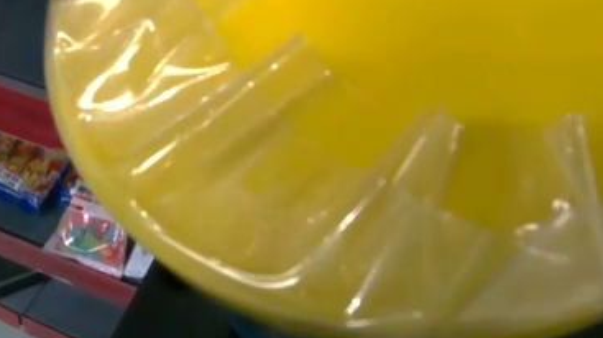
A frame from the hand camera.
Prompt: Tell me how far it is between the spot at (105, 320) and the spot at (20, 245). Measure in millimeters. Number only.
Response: 412

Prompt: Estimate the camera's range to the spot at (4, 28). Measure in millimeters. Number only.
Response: 435

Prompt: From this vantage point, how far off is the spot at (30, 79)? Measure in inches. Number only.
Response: 15.7

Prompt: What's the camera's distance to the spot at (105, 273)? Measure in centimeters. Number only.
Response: 75.1

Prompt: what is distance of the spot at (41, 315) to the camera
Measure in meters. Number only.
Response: 1.168

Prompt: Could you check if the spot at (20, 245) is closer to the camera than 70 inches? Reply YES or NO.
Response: YES

